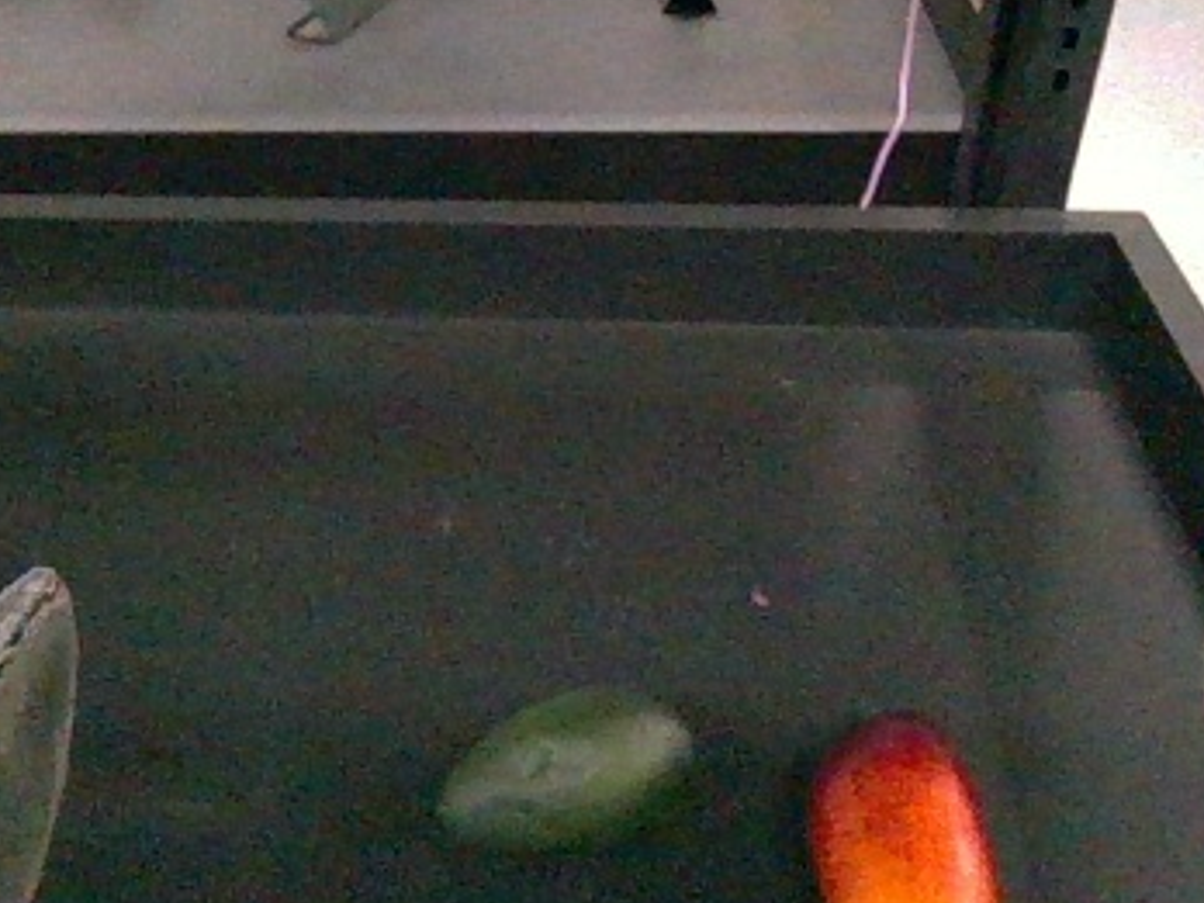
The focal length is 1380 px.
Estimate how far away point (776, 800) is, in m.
0.54
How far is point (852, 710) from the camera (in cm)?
58.1
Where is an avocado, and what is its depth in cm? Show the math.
Location: (569, 766)
Endpoints: (451, 769), (686, 769)
Size in the image = 686 - 451 = 235 px
Physical size ≈ 8.9 cm
Distance from the camera = focal length * physical size / size in the image = 1380 * 8.9 / 235 = 52.3 cm
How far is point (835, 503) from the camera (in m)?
0.70
